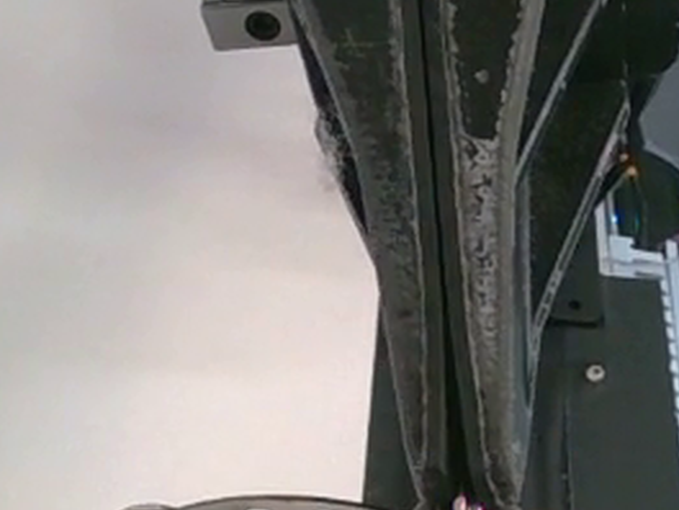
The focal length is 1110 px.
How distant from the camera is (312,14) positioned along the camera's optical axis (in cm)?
13.2

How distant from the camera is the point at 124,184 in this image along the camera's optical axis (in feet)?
2.00

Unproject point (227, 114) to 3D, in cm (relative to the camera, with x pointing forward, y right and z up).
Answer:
(65.1, -6.0, 7.7)

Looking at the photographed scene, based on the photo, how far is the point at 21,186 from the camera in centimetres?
60.1

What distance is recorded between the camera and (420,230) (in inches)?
5.06

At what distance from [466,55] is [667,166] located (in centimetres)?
55.3

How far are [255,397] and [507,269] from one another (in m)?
0.41

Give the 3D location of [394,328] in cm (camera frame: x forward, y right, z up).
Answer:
(13.1, 0.7, -0.9)

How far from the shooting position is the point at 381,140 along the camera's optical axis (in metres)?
0.13

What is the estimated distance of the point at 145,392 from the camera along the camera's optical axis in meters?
0.52

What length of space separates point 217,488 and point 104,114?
24.2cm

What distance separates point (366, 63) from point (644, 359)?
45.6 cm

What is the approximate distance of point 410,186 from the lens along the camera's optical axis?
5.08 inches

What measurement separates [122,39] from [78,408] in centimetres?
25.5

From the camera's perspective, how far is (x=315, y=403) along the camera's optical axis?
1.733 ft

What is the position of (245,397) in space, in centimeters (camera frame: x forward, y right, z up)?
(52.7, -4.3, -6.8)

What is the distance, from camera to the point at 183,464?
1.641 ft
